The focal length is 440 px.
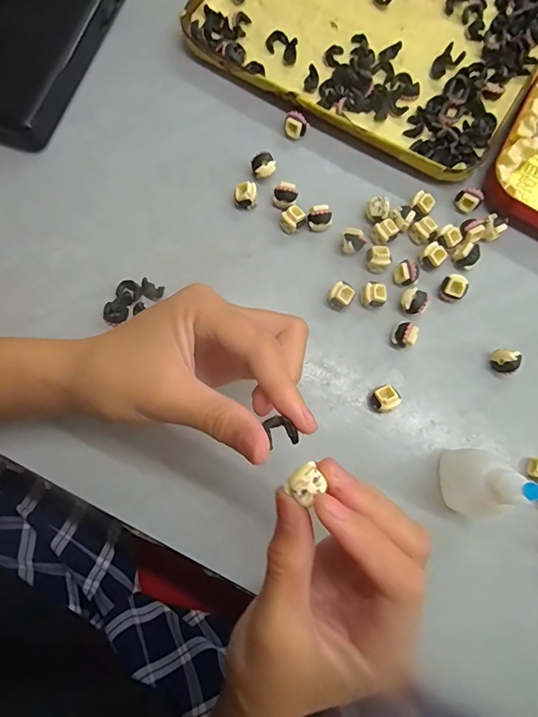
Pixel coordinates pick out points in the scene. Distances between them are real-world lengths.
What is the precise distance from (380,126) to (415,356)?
0.558 ft

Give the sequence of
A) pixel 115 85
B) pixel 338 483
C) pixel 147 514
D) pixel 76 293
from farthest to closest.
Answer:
pixel 115 85
pixel 76 293
pixel 147 514
pixel 338 483

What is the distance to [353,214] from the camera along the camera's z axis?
1.006 ft

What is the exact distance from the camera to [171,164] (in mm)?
309

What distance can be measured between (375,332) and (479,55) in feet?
0.742

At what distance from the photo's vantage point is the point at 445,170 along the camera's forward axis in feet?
0.964

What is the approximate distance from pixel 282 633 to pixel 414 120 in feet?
1.077

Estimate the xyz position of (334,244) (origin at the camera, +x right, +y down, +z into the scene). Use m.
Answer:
(0.045, -0.078, 0.299)

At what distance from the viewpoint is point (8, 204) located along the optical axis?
0.308 m

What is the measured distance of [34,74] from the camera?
0.295 metres

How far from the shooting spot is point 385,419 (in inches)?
10.91

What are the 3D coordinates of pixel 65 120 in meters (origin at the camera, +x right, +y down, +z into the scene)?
(-0.148, -0.173, 0.317)

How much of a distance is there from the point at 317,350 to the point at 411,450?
3.37 inches

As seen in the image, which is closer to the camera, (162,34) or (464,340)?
(464,340)

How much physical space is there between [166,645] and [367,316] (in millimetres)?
352

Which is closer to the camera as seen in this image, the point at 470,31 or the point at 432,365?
the point at 432,365

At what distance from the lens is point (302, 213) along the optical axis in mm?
291

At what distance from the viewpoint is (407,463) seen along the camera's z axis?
0.892 ft

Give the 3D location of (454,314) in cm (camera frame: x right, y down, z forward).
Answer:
(12.3, -2.9, 28.9)

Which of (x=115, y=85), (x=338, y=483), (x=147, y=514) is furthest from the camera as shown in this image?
(x=115, y=85)

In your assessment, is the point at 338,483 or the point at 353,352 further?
the point at 353,352

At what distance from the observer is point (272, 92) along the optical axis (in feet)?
1.031

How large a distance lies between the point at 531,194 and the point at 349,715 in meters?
0.386
